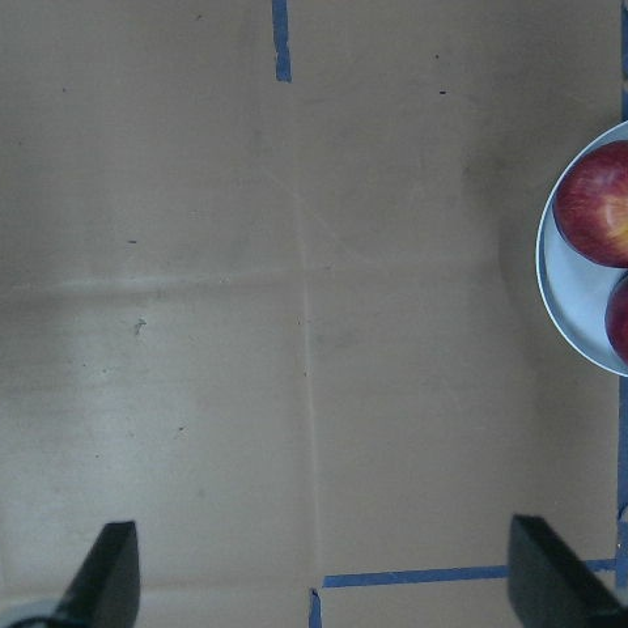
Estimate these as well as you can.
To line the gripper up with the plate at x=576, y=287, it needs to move 8 inches right.
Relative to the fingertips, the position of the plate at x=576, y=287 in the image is higher.
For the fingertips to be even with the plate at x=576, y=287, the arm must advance 11 inches.
